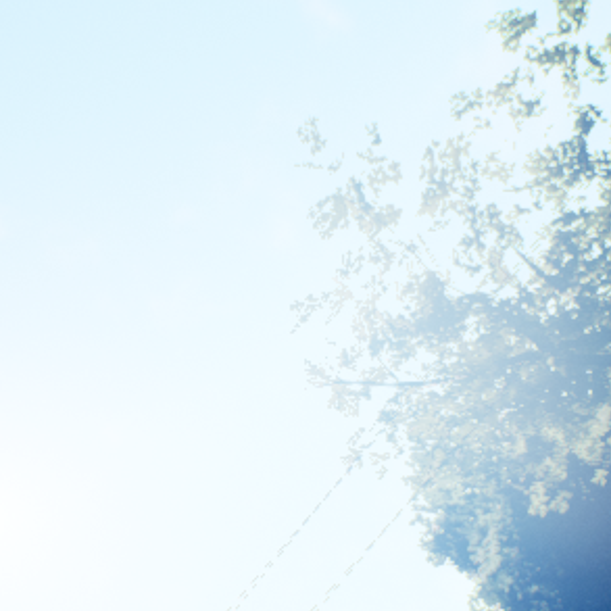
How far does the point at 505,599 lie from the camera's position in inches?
1448

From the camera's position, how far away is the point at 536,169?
61.3ft

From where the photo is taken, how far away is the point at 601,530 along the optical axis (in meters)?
37.1

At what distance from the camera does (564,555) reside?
36348mm

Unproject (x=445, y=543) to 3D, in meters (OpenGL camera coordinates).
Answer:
(9.86, -17.19, -45.99)

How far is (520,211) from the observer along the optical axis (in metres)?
17.5

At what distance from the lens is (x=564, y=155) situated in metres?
17.1

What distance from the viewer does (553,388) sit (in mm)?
18733

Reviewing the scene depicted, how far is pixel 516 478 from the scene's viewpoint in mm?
41489

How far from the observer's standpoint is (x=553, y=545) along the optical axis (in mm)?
36363
